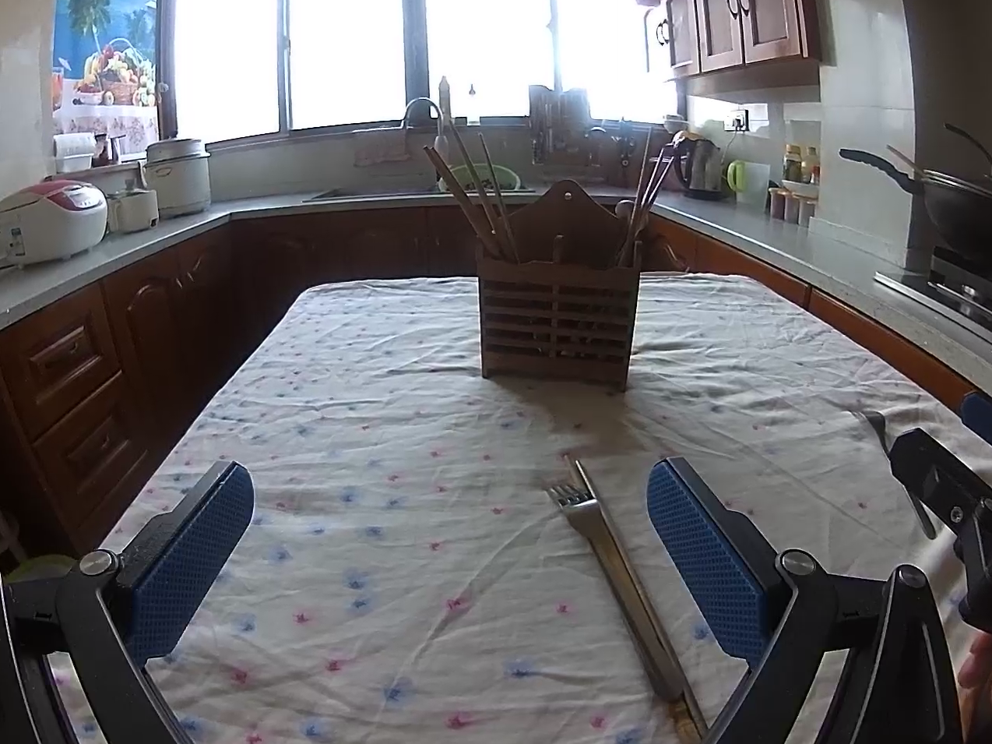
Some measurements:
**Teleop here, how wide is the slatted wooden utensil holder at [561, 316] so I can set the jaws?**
around 14.4 cm

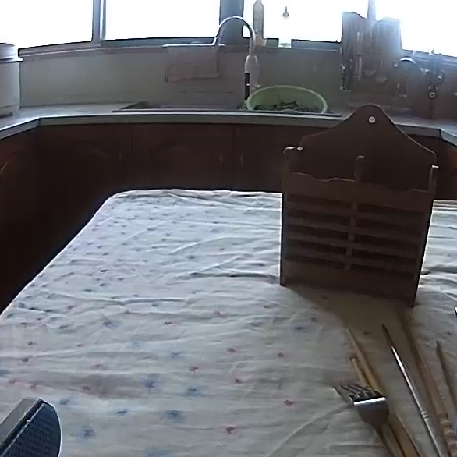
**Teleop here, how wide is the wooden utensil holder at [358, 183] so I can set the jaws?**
around 14.3 cm

